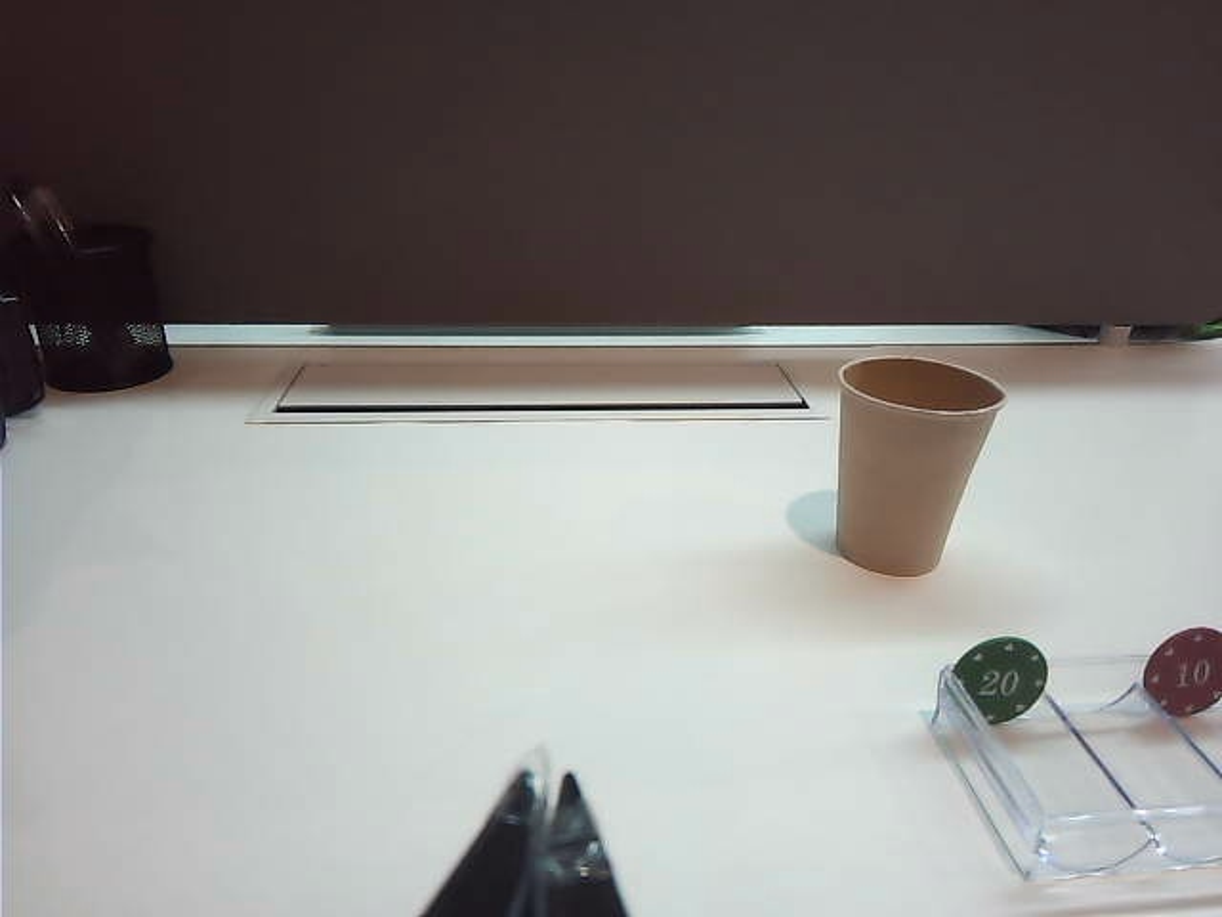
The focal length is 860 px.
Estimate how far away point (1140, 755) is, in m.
0.323
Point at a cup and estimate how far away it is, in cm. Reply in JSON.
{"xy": [919, 415], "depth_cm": 37.9}
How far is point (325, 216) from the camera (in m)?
0.648
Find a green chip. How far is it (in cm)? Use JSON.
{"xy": [1003, 669], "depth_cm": 32.2}
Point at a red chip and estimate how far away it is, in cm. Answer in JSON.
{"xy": [1180, 679], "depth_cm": 33.3}
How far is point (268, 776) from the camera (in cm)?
30.7
